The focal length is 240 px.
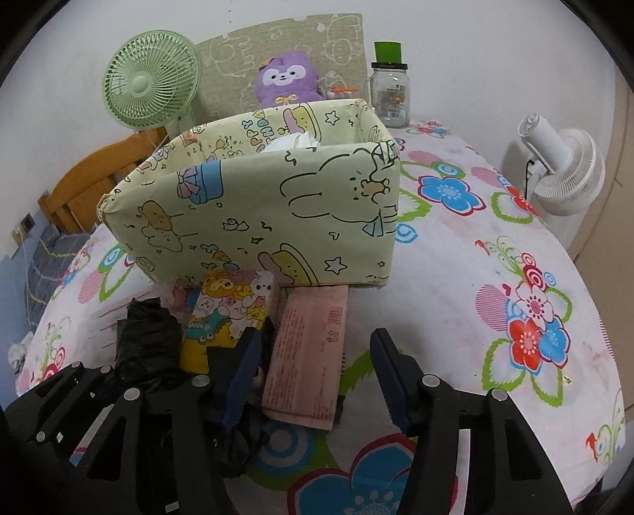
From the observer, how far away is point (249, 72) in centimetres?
42.5

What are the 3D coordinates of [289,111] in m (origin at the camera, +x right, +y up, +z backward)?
(-0.025, 0.155, -0.199)

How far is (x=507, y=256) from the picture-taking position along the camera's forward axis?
0.162 meters

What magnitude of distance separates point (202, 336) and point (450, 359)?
5.71 inches

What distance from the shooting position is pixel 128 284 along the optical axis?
0.202 m

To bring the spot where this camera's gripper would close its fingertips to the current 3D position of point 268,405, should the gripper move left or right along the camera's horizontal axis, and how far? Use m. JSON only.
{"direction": "left", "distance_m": 0.025}

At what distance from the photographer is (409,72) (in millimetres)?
406

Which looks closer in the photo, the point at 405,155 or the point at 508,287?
the point at 508,287

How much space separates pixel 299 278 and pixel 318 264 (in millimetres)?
18

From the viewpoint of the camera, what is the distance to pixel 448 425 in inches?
1.96

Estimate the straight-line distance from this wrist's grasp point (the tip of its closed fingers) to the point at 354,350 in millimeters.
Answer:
25

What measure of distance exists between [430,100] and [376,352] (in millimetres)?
638

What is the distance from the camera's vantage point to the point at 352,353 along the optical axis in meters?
0.135

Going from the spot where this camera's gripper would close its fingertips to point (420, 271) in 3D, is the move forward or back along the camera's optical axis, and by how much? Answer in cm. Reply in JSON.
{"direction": "forward", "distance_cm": 3.7}

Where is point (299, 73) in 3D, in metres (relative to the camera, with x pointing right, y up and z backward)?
(-0.032, 0.399, -0.373)

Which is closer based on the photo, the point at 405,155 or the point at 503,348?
the point at 503,348

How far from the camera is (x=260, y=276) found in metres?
0.151

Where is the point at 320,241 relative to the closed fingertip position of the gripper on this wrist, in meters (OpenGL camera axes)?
(0.002, 0.053, -0.004)

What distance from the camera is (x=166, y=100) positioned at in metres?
0.297

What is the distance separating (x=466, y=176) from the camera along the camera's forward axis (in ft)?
0.839

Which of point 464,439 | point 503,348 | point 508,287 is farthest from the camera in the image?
point 508,287

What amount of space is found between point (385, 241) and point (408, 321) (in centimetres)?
5.3

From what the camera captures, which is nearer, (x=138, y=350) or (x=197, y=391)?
(x=197, y=391)

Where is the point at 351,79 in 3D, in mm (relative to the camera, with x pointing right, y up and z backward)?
(86, 453, -439)

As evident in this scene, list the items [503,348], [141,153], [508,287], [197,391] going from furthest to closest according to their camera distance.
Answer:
1. [141,153]
2. [508,287]
3. [503,348]
4. [197,391]

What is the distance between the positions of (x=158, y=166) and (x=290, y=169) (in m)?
0.158

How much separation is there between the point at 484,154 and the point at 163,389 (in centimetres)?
82.7
